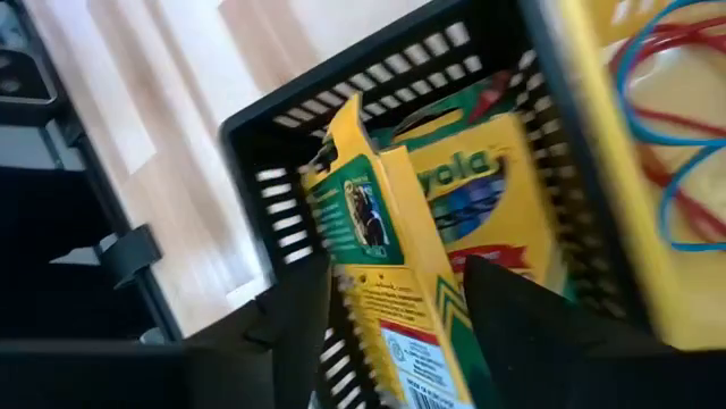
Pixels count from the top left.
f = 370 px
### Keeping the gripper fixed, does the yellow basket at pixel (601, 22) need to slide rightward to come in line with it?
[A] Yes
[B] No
B

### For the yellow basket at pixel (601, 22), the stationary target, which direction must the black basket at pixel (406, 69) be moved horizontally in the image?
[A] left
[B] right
B

